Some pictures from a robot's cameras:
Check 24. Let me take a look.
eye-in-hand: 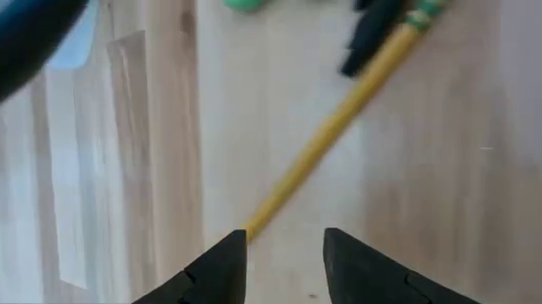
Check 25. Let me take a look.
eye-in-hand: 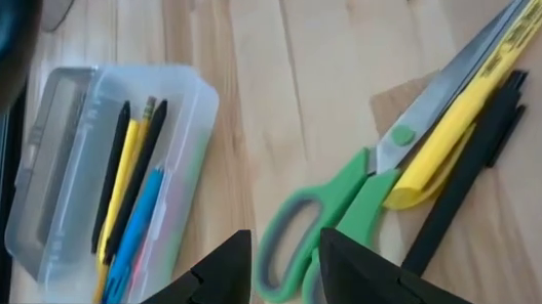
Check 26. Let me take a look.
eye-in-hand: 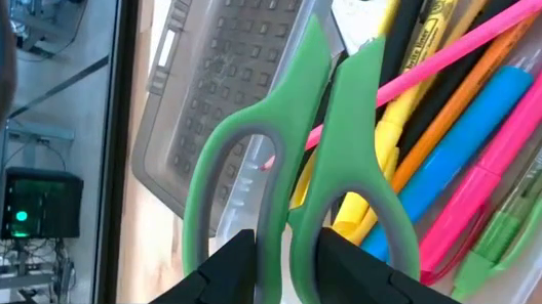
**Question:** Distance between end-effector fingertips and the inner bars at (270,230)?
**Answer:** 1.2 cm.

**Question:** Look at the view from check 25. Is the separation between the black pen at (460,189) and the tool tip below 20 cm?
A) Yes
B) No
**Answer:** A

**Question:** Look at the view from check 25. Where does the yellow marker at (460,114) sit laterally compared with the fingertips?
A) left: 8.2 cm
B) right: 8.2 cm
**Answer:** B

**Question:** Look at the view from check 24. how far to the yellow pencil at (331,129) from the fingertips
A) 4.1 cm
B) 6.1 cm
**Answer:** B

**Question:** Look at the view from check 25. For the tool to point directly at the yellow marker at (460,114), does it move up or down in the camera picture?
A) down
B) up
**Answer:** B

